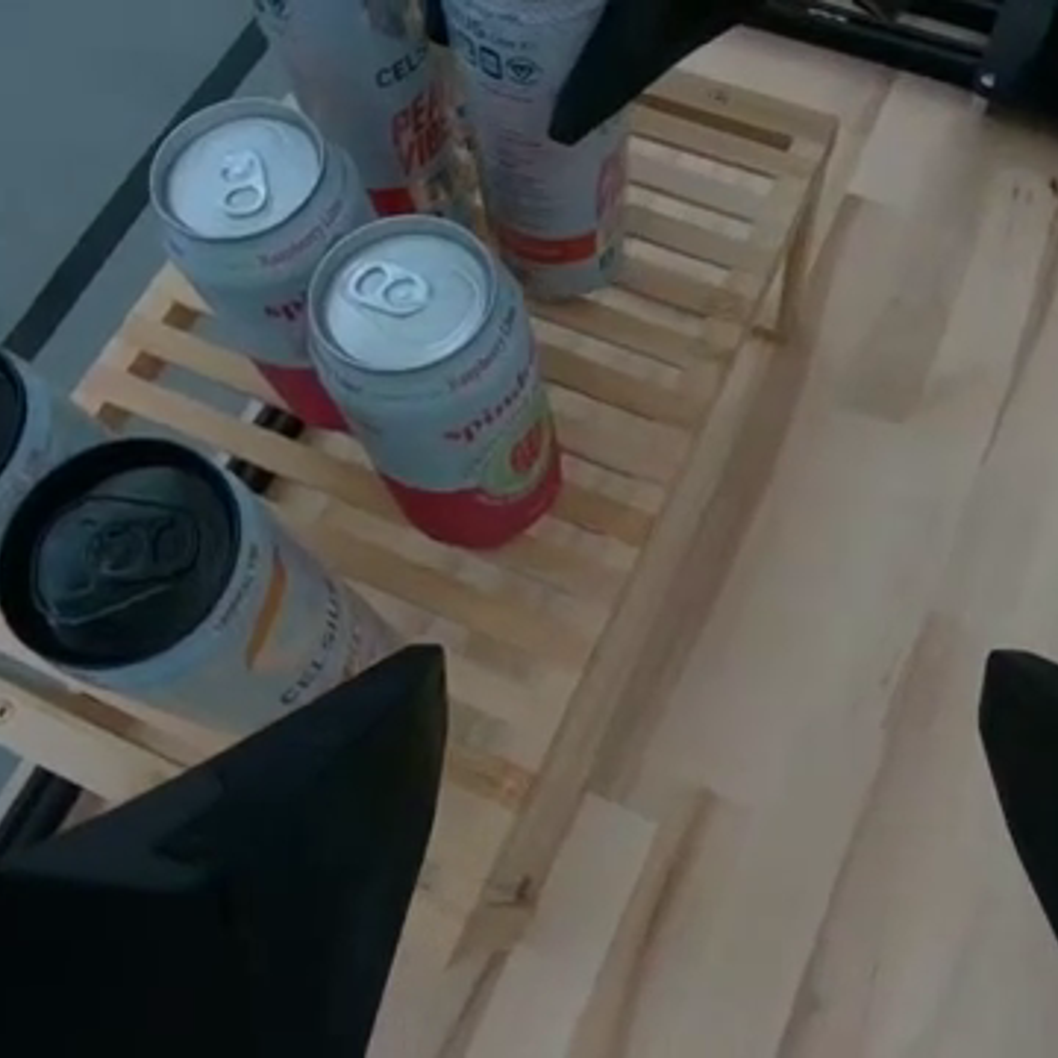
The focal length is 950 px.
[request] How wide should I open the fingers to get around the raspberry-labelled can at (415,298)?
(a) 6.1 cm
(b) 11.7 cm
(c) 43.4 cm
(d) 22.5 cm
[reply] a
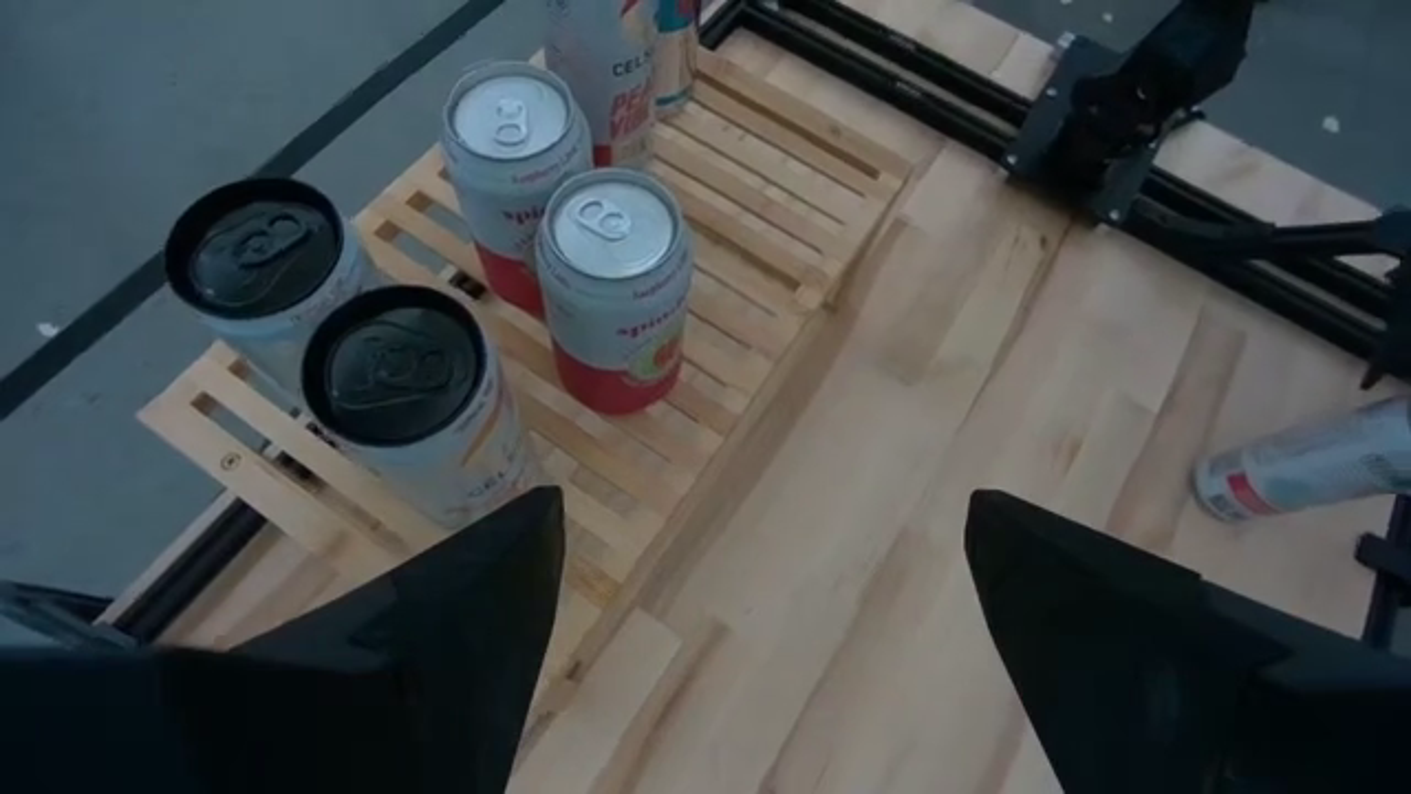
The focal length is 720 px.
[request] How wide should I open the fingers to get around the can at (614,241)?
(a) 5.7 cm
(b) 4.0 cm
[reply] a
